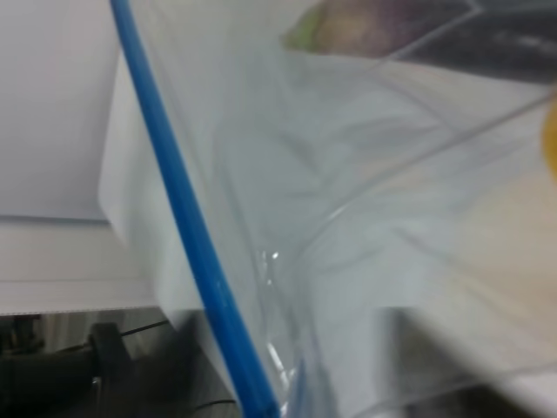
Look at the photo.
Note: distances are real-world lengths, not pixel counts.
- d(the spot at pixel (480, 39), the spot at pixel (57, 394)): 526 mm.
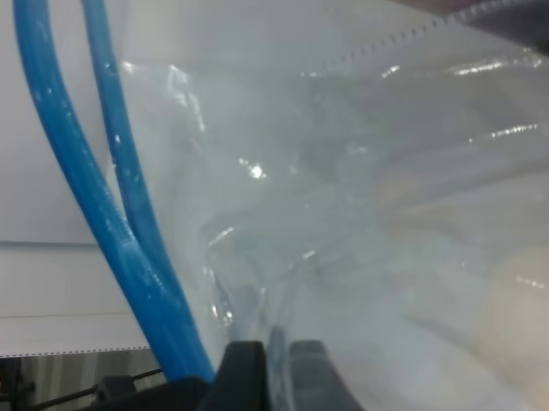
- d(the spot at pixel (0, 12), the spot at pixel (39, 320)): 930 mm.
